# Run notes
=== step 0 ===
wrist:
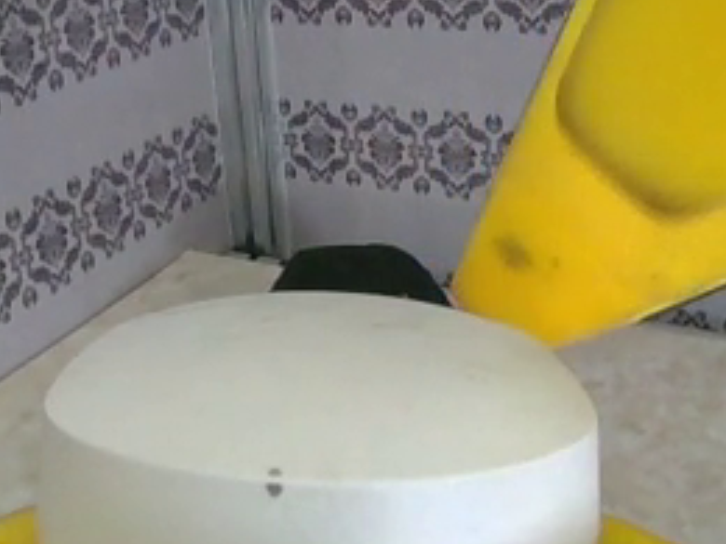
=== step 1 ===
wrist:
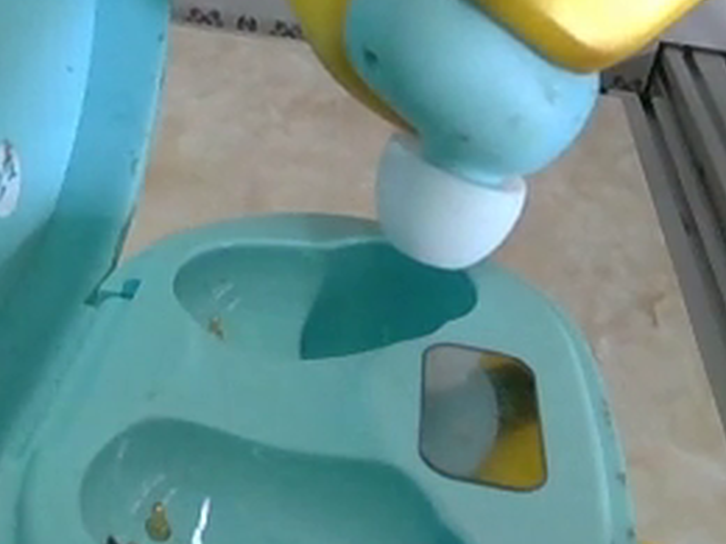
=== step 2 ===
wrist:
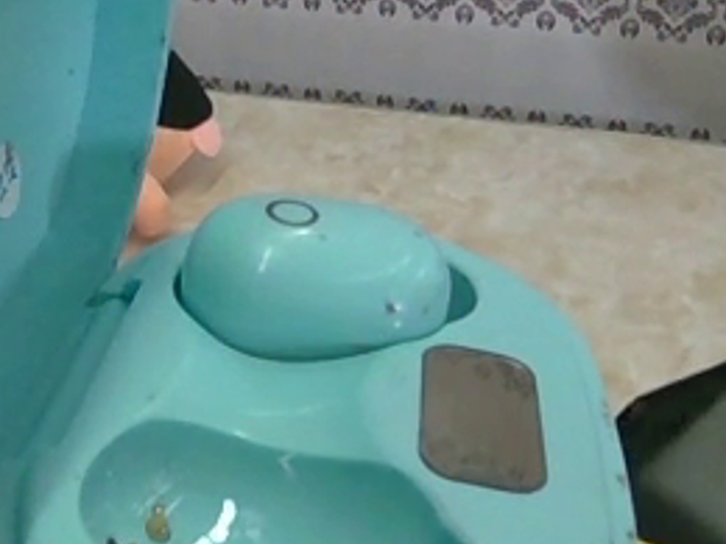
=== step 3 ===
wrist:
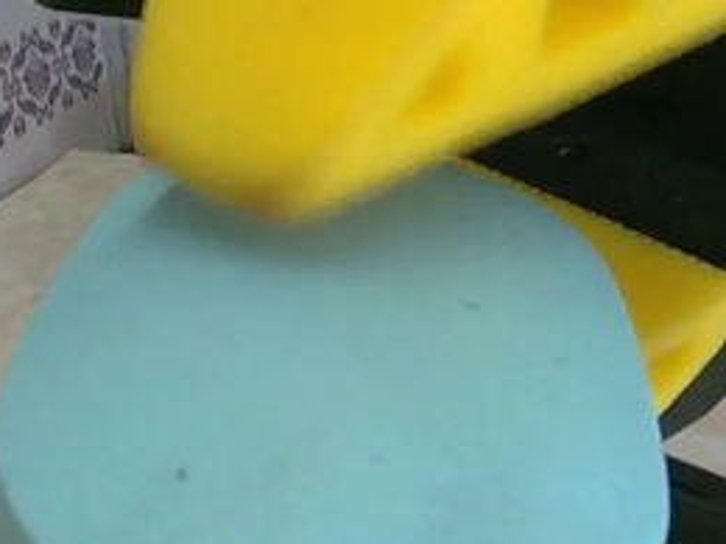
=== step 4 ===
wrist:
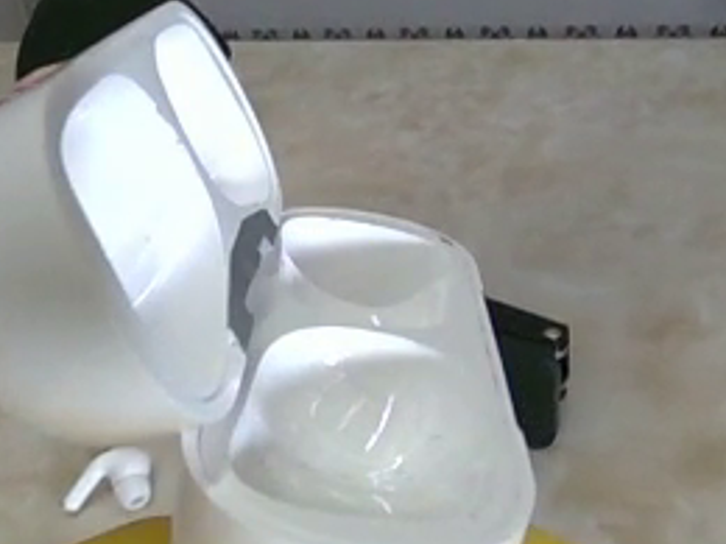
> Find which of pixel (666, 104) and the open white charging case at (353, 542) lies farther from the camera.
pixel (666, 104)
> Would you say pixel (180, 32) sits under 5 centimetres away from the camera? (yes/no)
no
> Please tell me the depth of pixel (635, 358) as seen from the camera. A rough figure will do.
approx. 41 centimetres
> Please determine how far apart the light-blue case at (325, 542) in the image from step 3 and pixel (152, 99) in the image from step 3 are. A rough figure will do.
approx. 3 centimetres
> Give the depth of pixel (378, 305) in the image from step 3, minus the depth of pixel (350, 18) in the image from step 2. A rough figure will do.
-77 centimetres
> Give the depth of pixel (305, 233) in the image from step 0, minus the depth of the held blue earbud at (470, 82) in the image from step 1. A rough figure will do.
85 centimetres
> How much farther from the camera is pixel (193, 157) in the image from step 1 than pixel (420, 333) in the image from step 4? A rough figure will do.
47 centimetres
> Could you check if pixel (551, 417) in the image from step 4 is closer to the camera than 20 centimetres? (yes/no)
no
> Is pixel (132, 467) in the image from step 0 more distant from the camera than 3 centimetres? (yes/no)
yes
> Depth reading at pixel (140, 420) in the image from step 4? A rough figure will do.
approx. 6 centimetres
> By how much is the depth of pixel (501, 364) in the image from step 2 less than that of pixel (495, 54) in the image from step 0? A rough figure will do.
71 centimetres
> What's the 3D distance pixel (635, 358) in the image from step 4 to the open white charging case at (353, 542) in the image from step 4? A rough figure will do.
approx. 36 centimetres
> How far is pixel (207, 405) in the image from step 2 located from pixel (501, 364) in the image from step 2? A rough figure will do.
approx. 2 centimetres
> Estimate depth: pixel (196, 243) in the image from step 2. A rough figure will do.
approx. 9 centimetres
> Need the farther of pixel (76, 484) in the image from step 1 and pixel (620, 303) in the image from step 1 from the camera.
pixel (620, 303) in the image from step 1
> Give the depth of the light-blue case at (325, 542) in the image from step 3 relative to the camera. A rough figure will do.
approx. 6 centimetres
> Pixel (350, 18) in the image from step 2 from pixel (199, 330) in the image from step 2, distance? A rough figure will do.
approx. 78 centimetres
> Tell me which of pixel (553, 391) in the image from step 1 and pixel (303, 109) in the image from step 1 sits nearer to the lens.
pixel (553, 391) in the image from step 1
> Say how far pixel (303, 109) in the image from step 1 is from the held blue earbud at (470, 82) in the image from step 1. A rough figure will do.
approx. 53 centimetres
